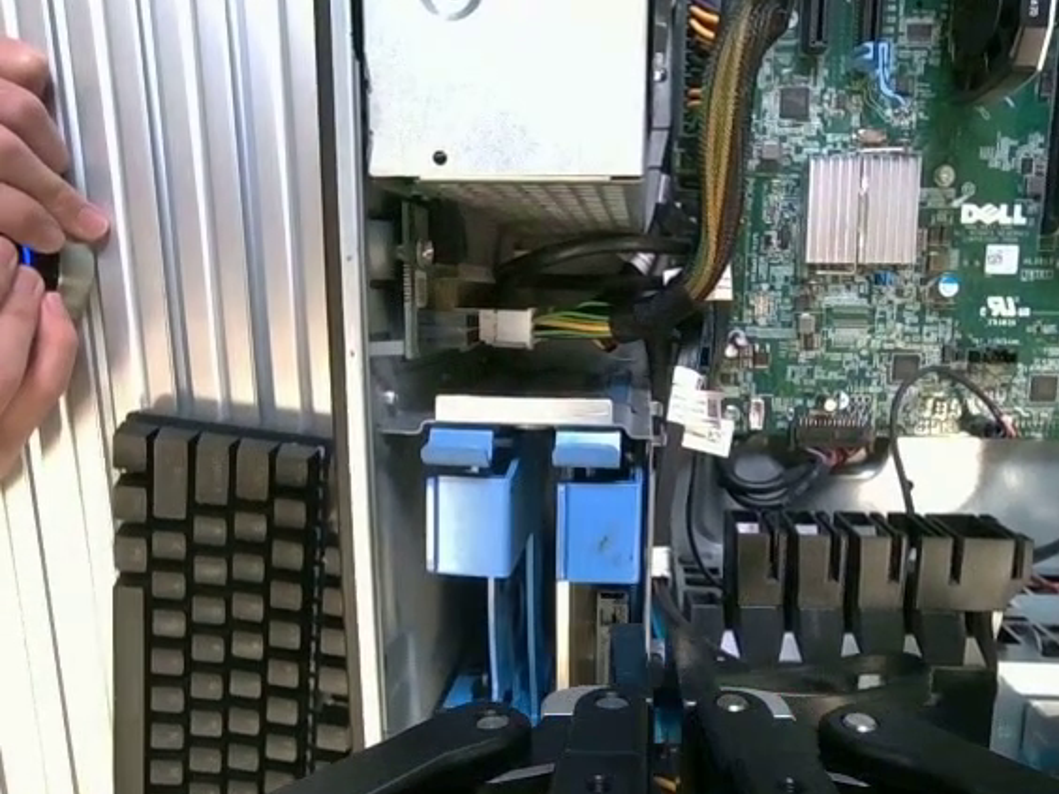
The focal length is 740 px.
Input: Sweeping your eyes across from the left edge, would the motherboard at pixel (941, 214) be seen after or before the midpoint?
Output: after
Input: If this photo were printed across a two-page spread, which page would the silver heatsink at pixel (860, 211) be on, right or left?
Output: right
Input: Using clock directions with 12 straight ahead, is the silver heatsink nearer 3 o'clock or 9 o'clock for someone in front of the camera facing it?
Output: 9 o'clock
